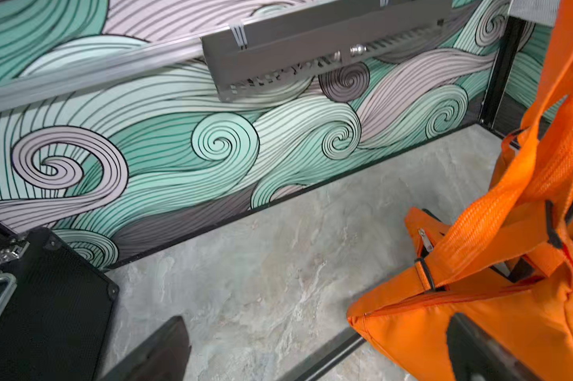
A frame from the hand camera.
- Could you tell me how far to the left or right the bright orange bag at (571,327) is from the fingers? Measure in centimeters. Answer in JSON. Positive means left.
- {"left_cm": -17.5}
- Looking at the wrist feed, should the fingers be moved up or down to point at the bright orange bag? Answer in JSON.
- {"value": "down"}
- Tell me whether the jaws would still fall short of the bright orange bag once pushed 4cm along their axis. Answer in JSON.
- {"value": true}
